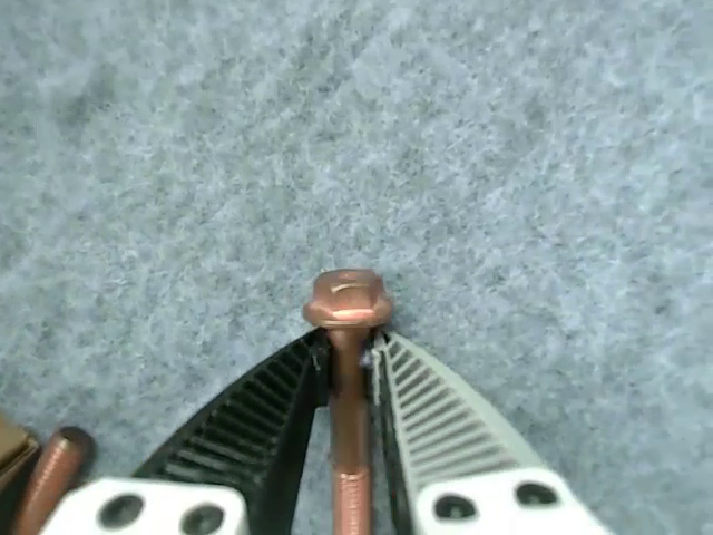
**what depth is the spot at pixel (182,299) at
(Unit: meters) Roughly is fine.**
0.12m

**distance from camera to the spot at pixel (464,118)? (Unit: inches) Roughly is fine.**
5in

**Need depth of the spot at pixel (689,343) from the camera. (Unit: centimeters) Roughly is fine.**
12cm

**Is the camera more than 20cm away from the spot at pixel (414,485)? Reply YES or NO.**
NO

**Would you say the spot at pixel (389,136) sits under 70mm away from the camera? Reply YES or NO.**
NO

